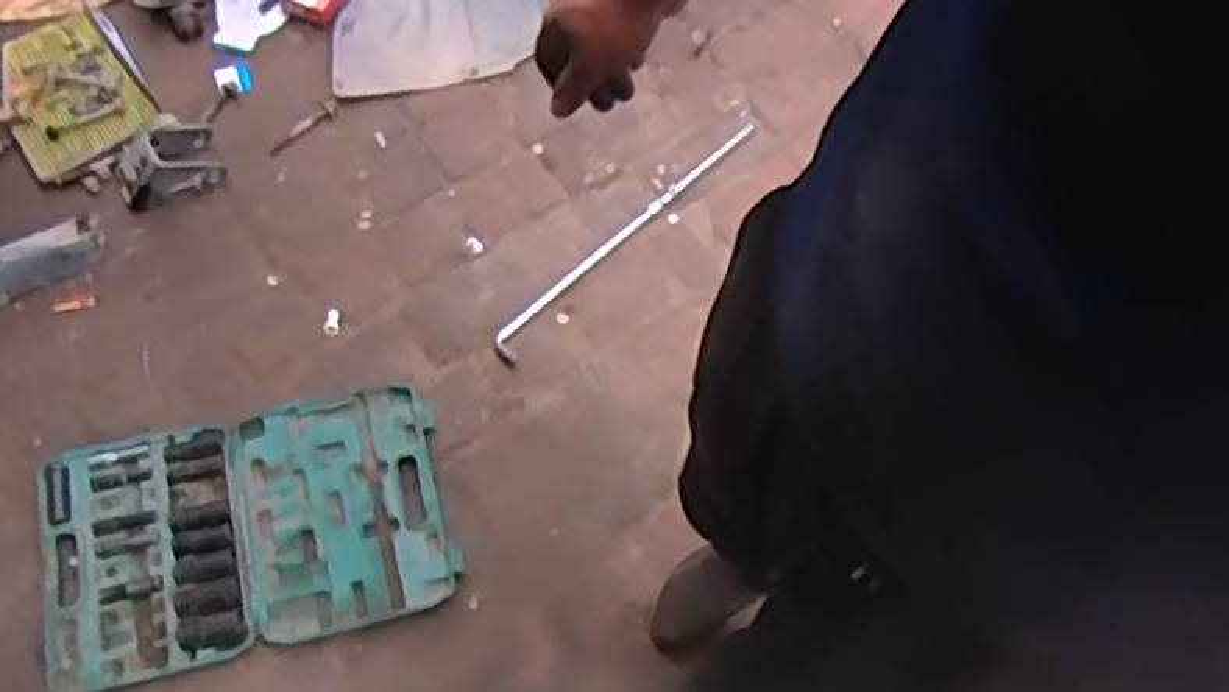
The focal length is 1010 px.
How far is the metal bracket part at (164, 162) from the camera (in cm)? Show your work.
Edge pixels: (114, 172), (212, 138)
True span ≈ 14.6 cm
Span in pixels = √((212 - 114)² + (172 - 138)²) = 104 px
Distance = focal length × true span / span in pixels = 1010 × 14.6 / 104 = 141.8 cm
